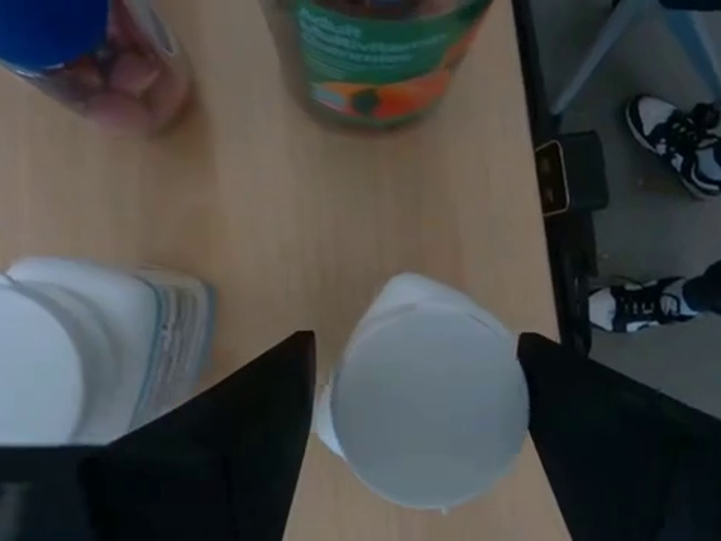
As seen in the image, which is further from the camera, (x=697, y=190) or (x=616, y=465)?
(x=697, y=190)

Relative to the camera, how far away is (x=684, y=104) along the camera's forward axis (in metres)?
1.107

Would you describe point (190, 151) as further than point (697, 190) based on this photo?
No

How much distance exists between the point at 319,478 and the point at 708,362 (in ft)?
4.121

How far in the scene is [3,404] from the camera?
3.69 inches

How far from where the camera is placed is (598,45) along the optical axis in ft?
3.232

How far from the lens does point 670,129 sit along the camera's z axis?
104.2cm

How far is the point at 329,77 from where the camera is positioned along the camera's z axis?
13.0 centimetres

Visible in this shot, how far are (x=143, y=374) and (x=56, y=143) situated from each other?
10.9 cm

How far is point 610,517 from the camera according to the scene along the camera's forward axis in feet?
0.236

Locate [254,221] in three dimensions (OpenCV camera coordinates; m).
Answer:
(-0.038, -0.018, 0.179)

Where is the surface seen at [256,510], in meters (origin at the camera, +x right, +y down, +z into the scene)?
(-0.015, 0.034, 0.068)

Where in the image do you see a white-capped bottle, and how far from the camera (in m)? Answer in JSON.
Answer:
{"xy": [431, 394], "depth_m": 0.090}

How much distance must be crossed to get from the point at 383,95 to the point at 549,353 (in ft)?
0.271

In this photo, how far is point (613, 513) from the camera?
0.233 ft

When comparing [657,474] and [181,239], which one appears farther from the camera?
[181,239]

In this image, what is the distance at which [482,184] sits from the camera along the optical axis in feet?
0.590
